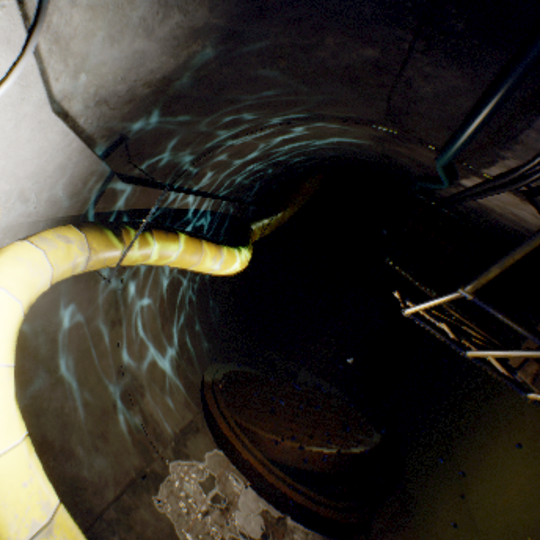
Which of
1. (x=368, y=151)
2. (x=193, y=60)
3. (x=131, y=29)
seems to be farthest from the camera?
(x=368, y=151)

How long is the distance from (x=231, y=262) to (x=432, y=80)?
3606mm

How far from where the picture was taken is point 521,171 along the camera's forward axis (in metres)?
3.88

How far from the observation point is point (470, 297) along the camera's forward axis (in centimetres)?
267

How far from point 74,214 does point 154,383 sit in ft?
10.5

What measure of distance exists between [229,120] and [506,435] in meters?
5.27

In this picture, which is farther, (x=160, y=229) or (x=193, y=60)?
(x=160, y=229)

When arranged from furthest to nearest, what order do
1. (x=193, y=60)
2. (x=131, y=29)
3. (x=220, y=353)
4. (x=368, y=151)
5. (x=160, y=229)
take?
(x=220, y=353) > (x=368, y=151) > (x=160, y=229) > (x=193, y=60) > (x=131, y=29)

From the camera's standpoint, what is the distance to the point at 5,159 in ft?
9.27

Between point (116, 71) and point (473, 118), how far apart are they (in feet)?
7.95

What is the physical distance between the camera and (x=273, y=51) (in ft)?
11.4

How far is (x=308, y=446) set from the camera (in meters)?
6.93

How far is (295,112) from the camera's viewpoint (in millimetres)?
4798

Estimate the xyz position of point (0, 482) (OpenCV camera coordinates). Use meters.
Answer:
(-1.48, 1.15, 2.73)

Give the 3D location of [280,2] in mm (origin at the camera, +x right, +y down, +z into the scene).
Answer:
(54, -1671, 2987)

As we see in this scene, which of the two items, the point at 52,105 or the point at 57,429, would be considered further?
the point at 57,429

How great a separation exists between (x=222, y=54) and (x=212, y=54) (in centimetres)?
7

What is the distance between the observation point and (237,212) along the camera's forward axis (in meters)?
8.55

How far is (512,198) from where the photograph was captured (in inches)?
209

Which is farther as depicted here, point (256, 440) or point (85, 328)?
point (256, 440)

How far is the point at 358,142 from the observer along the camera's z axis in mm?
6292

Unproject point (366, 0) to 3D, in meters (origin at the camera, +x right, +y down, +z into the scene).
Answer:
(0.57, -1.63, 2.95)

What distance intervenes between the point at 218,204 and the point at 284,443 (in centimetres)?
335
